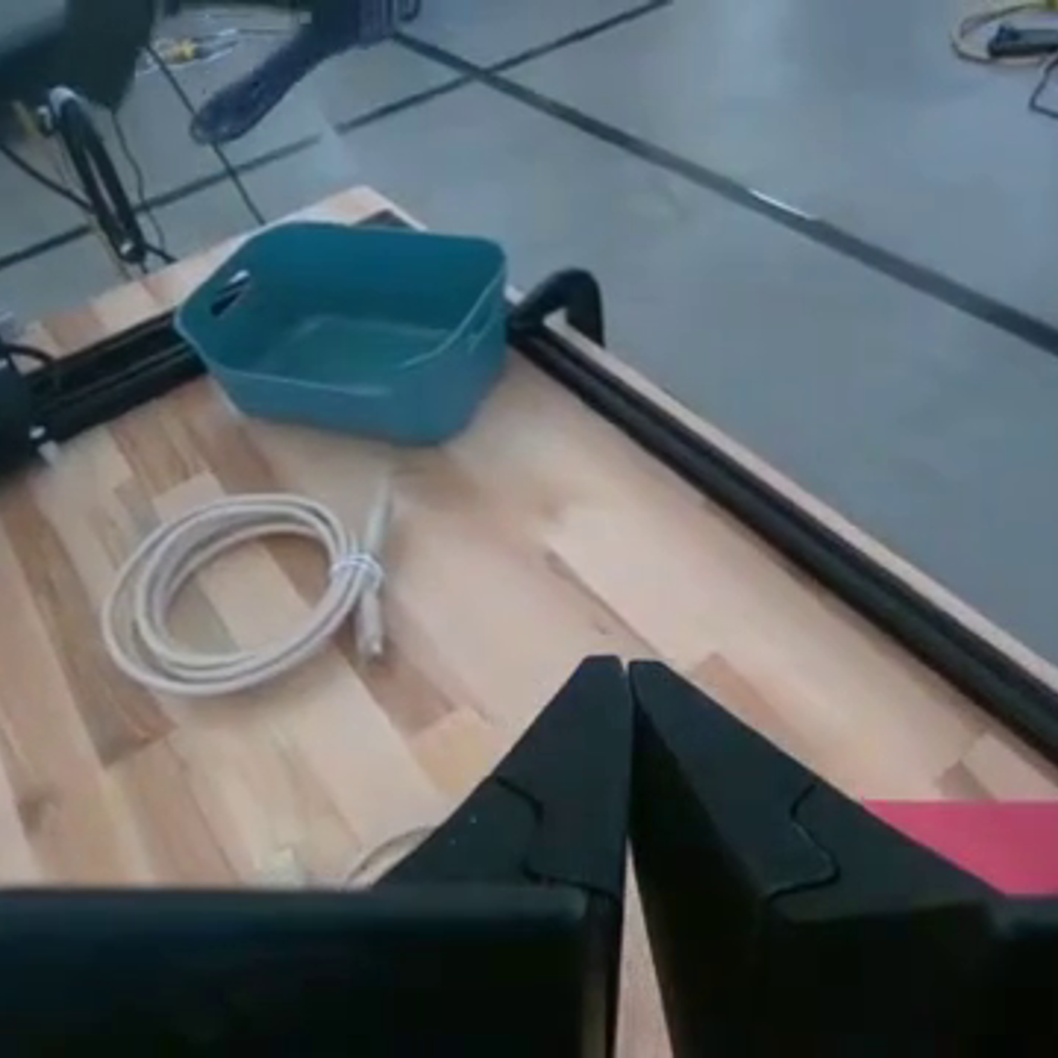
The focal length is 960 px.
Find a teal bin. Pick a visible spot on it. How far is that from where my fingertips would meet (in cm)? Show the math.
Where the fingertips would meet: pixel (629, 694), depth: about 10.9 cm
Teal bin: pixel (342, 324), depth: about 71.7 cm
Ahead = object depth - fingertip depth = 71.7 - 10.9 = 60.8 cm
Right of the fingertips: about -15.7 cm
Down from the fingertips: about -17.5 cm
Total distance = sqrt(ahead^2 + right^2 + down^2) = sqrt(60.8^2 + (-15.7)^2 + (-17.5)^2) = 65.2 cm
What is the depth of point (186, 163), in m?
3.10
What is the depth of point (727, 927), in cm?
6.8
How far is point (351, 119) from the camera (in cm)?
326.7
